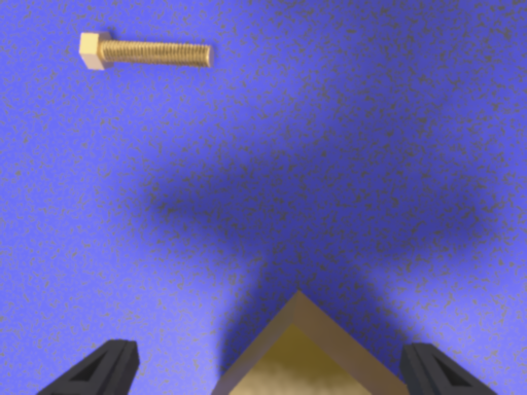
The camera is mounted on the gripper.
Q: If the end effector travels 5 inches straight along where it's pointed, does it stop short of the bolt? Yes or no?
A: No
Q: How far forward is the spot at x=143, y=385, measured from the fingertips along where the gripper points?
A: About 1.4 inches
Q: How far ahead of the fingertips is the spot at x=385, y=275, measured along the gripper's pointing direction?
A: About 1.8 inches
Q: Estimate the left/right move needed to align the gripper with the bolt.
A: 1.6 inches to the left
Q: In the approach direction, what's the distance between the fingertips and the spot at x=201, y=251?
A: About 2.2 inches
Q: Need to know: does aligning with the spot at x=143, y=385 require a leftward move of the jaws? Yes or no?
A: Yes
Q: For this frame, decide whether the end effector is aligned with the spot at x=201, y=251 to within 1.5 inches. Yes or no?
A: Yes
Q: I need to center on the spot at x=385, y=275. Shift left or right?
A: Right
